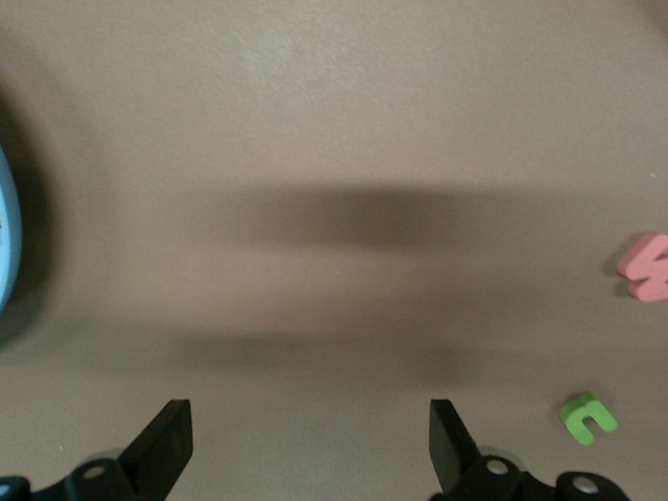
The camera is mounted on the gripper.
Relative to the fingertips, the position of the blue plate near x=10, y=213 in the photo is higher.
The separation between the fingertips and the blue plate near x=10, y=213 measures 6.3 inches.
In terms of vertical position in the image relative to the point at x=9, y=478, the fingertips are further up.
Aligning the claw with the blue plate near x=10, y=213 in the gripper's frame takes 5.4 inches to the left and 3.1 inches up.
